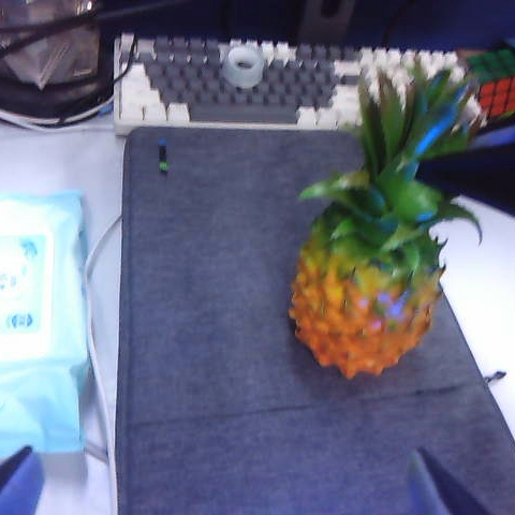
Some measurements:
[request] Compute the lateral displacement of the wipes pack @ (1, 317) from the center of the fingertips.
[reply] 167 mm to the left.
[request] Can you confirm the jaws are lined up with the pineapple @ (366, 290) to within 50 mm? Return a boolean.
[reply] False
